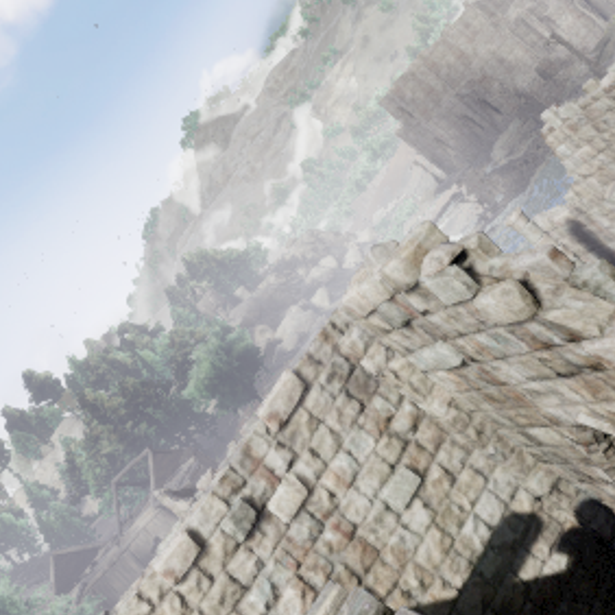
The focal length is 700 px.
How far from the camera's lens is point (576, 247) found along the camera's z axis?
23159 millimetres

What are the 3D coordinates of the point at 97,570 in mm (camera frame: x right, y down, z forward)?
(-16231, 19588, 53777)

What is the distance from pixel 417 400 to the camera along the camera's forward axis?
10656mm

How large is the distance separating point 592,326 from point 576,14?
2546 inches

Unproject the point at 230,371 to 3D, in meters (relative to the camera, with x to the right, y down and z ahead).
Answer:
(-7.89, 5.89, 68.66)

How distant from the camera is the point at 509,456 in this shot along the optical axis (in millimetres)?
10655

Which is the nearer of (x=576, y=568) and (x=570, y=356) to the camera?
(x=570, y=356)

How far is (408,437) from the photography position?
35.3ft

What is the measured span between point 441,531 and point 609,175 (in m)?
13.0

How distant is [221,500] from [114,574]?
48.9m

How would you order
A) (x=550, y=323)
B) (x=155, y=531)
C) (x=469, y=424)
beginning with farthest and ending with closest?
1. (x=155, y=531)
2. (x=469, y=424)
3. (x=550, y=323)

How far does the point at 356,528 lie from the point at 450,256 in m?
4.54

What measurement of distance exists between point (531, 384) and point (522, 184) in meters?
54.6

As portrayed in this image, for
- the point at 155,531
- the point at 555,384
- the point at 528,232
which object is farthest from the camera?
the point at 155,531

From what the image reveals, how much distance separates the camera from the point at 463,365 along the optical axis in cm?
941

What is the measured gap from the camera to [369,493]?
1045 centimetres

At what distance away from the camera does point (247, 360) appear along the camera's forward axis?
7068 centimetres

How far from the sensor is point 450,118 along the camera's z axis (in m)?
76.3

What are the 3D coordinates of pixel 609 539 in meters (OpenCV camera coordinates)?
(4.21, 3.20, 10.75)

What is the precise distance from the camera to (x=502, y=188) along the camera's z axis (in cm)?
6625

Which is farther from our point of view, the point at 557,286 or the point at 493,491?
the point at 493,491

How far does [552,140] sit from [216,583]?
50.6ft

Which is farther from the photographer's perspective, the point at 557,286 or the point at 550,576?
the point at 550,576
